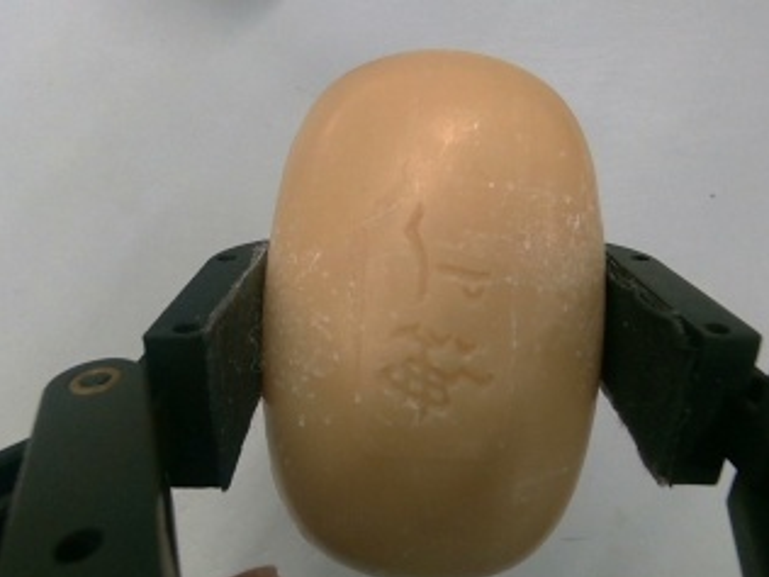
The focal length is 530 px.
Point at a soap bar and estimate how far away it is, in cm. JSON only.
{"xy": [434, 286], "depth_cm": 7.9}
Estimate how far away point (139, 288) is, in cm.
16.9
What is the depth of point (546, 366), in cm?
8.3
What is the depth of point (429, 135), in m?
0.082
